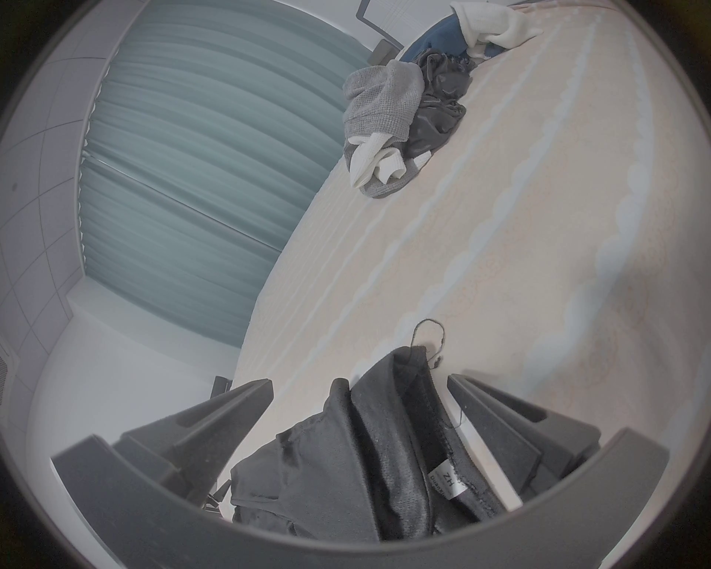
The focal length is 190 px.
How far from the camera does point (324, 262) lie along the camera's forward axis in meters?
0.356

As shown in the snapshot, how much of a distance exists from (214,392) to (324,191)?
7.715ft

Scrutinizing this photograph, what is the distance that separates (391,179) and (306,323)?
9.78 inches

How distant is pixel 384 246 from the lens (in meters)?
0.208

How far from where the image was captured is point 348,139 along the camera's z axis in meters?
0.232

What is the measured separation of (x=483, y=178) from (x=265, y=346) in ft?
1.907

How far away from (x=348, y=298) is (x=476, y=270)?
0.145 meters

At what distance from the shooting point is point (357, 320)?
0.634ft

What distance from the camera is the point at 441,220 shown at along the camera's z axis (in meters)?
0.151

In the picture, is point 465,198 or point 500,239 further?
point 465,198

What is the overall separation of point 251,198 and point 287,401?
150.8cm

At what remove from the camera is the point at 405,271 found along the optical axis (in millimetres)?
165

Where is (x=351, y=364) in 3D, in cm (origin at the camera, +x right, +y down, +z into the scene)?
(-0.3, 7.5, 17.2)

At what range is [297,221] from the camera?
1.466m

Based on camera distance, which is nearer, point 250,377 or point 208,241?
point 250,377

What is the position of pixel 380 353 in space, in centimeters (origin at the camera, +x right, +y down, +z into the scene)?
(2.0, 5.6, 15.0)

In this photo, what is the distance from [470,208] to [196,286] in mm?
2258

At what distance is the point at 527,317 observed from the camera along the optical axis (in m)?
0.075

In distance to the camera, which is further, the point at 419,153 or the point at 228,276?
the point at 228,276

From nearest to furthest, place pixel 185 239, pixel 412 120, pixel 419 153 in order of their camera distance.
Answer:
pixel 412 120 → pixel 419 153 → pixel 185 239

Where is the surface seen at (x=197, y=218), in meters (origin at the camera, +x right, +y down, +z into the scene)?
(-1.311, -0.555, 1.270)

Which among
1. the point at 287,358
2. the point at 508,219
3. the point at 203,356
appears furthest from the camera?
the point at 203,356

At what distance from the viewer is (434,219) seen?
0.160 m
